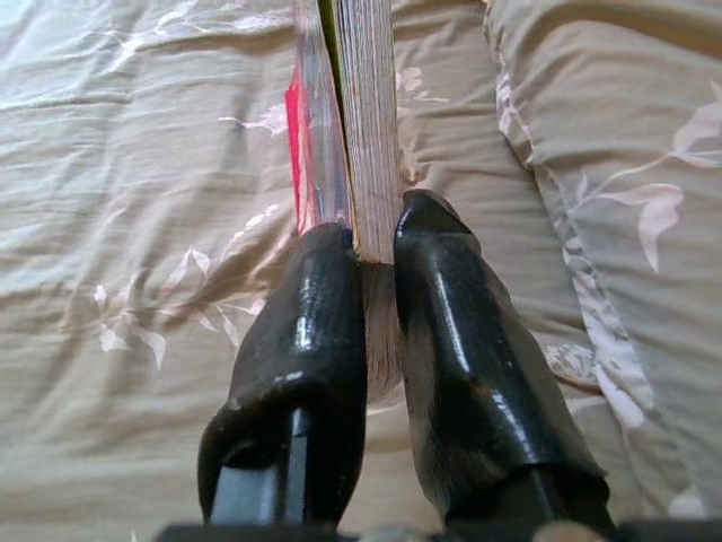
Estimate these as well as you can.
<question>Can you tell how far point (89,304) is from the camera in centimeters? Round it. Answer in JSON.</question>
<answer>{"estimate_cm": 36}</answer>
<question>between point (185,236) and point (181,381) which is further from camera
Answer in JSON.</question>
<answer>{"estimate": "point (185,236)"}</answer>
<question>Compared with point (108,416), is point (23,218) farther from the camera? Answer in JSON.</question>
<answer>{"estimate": true}</answer>
